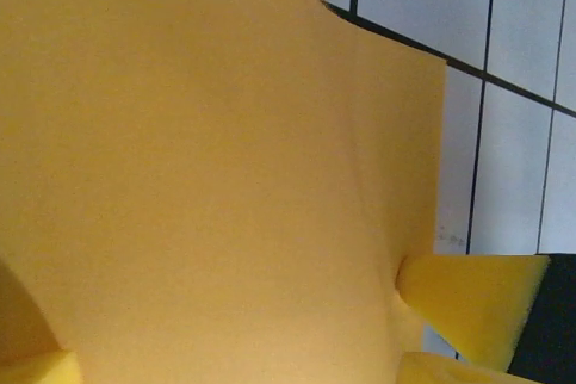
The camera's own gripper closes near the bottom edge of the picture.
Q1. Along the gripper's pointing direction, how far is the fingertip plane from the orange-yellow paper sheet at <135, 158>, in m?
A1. ~0.025 m

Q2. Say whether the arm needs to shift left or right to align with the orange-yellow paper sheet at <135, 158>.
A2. left

